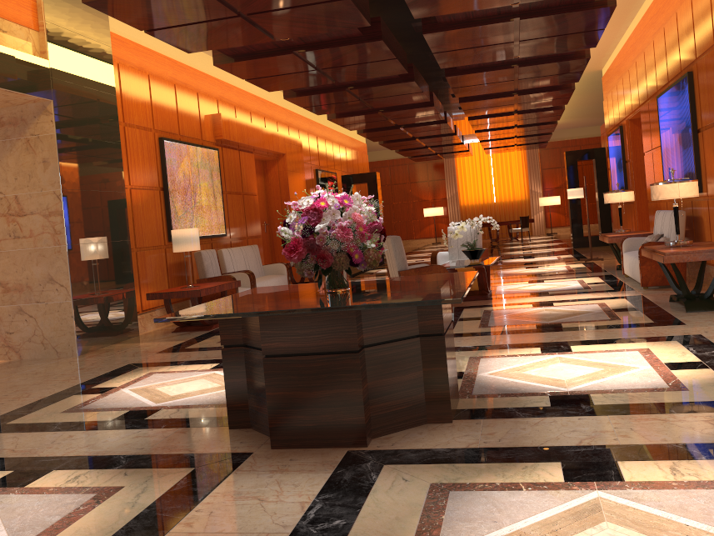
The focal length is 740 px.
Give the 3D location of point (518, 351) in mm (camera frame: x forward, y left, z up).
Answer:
(5988, -1299, -668)

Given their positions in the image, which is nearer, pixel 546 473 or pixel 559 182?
pixel 546 473

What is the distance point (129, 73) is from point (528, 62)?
583 cm

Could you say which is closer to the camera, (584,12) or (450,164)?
(584,12)

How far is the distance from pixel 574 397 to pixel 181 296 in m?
5.50

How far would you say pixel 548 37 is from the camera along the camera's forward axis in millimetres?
9366

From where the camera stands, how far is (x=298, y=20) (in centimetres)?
751

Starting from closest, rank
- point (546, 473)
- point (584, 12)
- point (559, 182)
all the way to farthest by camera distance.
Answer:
1. point (546, 473)
2. point (584, 12)
3. point (559, 182)

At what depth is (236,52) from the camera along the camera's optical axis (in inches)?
353

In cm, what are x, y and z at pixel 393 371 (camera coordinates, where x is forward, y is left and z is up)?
(401, -20, -56)

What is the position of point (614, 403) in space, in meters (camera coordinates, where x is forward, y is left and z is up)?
(4.21, -1.45, -0.76)

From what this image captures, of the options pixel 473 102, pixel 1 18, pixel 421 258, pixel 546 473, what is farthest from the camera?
pixel 421 258

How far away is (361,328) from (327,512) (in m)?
1.11

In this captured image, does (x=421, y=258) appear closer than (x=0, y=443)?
No

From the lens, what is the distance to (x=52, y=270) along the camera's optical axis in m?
7.87

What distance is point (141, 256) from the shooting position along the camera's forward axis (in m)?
9.45

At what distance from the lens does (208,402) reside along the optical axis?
16.9 feet

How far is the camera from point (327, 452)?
378cm

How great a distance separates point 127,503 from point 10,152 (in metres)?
5.81

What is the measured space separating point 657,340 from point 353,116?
977 cm

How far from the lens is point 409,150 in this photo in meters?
23.1

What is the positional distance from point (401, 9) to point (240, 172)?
4.27 meters

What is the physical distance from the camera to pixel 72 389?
19.9 feet
